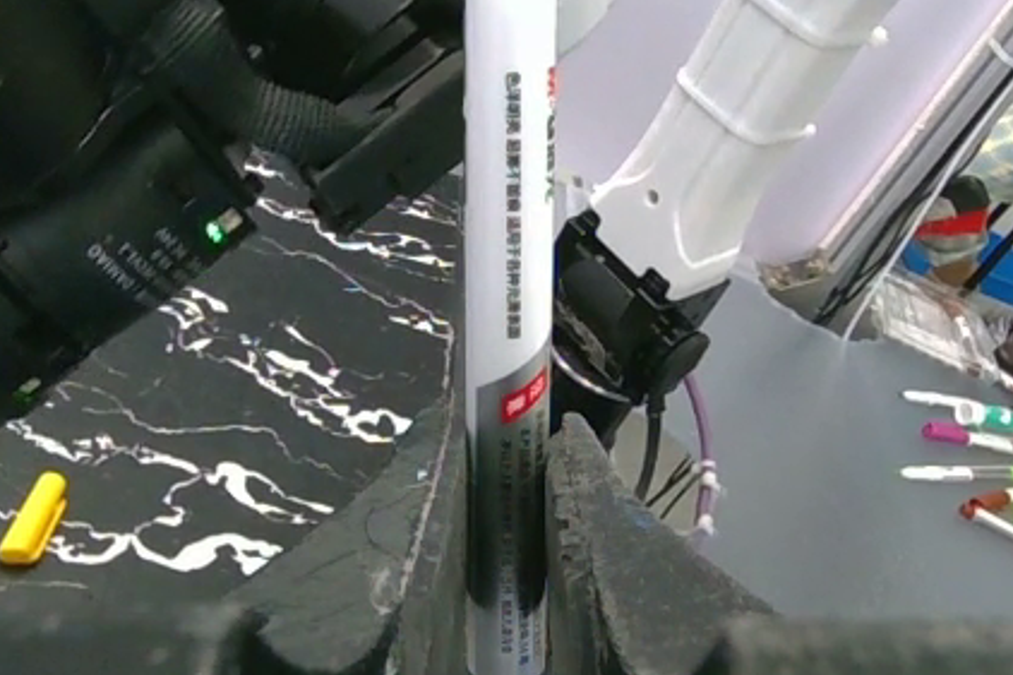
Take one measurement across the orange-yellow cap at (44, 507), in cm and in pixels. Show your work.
Real span ~ 4.2 cm
Endpoints: (12, 567), (63, 474)
Span in the image = sqrt((63 - 12)**2 + (567 - 474)**2) = 106 px
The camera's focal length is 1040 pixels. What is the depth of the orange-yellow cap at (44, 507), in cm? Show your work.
Distance = focal length * real span / span in the image = 1040 * 4.2 / 106 = 41.2 cm
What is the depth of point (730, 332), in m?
0.769
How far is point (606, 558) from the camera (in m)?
0.091
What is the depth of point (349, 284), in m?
0.622
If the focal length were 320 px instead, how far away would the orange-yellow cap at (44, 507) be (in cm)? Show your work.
Distance = focal length * real span / span in the image = 320 * 4.2 / 106 = 12.7 cm
